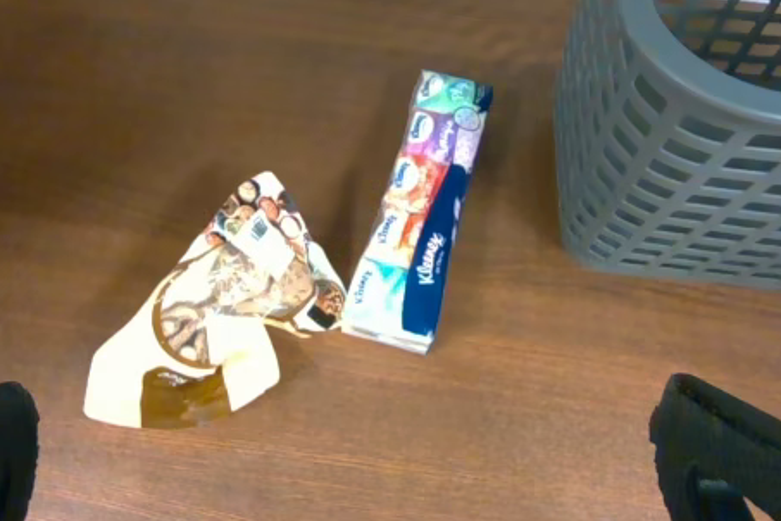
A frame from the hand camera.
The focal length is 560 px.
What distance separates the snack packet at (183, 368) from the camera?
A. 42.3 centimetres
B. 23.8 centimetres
A. 42.3 centimetres
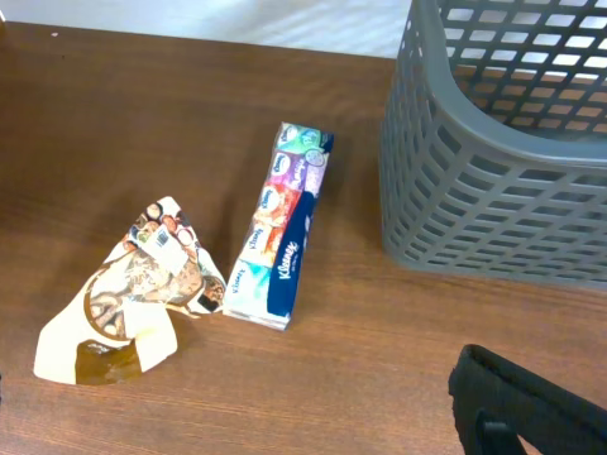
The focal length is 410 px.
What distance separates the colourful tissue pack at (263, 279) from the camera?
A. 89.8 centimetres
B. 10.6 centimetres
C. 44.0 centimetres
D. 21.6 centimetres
C. 44.0 centimetres
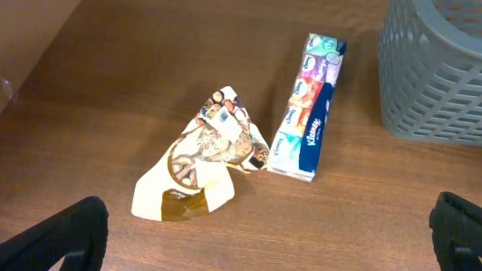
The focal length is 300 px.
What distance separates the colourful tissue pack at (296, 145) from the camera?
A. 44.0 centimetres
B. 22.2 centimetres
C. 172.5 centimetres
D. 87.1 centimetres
A. 44.0 centimetres
